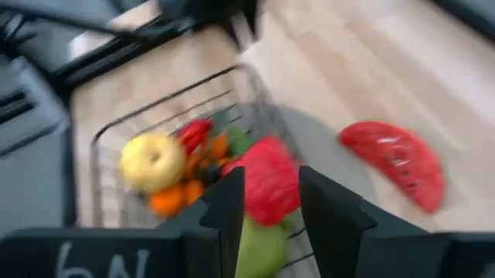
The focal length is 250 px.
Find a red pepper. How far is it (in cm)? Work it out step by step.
Pixel: (193, 133)
Endpoints: (187, 124), (202, 141)
Span in pixels = √((202 - 187)² + (141 - 124)²) = 23 px
Physical span ≈ 3.2 cm
Distance from the camera = focal length × physical span / span in pixels = 250 × 3.2 / 23 = 34.8 cm
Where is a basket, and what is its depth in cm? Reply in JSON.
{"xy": [229, 93], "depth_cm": 47.0}
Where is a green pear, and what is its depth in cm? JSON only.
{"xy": [261, 258], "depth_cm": 26.3}
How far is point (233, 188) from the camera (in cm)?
8.3
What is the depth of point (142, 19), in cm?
63.3
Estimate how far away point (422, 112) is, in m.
0.368
